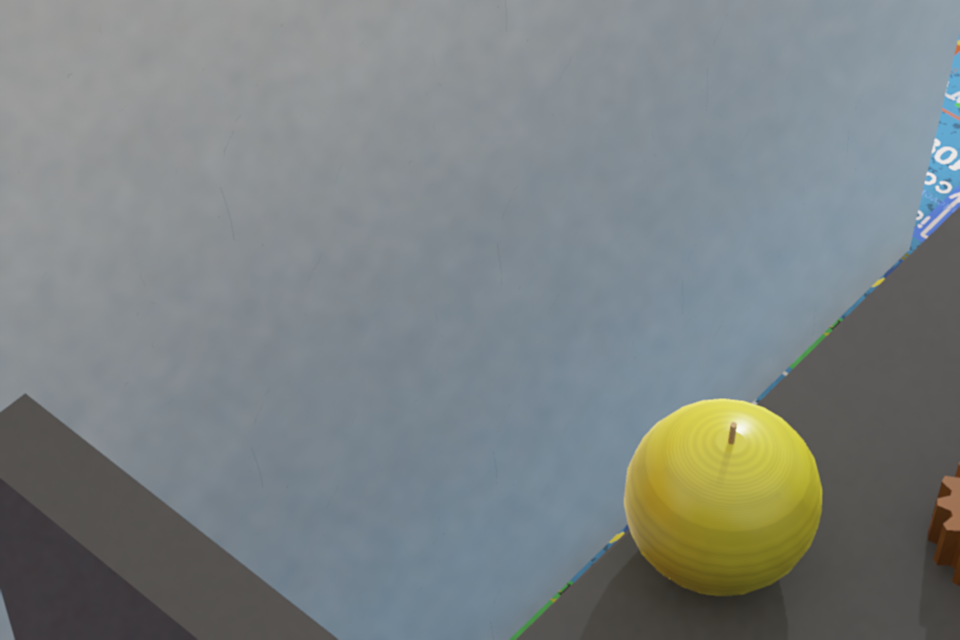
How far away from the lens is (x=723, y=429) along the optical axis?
0.796m

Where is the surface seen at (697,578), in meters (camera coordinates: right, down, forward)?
(0.080, 0.095, 0.797)

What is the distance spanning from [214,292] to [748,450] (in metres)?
0.470

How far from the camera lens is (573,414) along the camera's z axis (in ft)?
5.482

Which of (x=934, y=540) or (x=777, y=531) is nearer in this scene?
(x=777, y=531)

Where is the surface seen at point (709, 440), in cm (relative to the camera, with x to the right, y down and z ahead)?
(8.4, 4.4, 79.3)

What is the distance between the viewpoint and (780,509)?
0.786 meters

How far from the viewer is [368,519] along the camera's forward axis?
1487mm

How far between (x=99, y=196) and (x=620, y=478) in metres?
0.841

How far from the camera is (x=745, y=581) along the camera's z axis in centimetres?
79.6

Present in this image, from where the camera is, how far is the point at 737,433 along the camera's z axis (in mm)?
794

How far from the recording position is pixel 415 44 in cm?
121.4

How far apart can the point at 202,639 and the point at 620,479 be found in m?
1.371

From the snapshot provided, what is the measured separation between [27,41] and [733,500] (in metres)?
0.391

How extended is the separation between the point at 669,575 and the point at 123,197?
398 mm

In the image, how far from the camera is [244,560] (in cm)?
137.8

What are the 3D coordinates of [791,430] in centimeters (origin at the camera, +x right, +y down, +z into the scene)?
(11.6, 4.1, 80.9)

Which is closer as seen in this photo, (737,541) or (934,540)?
(737,541)

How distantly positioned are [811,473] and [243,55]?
424 millimetres

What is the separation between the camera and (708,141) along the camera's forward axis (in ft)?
5.245
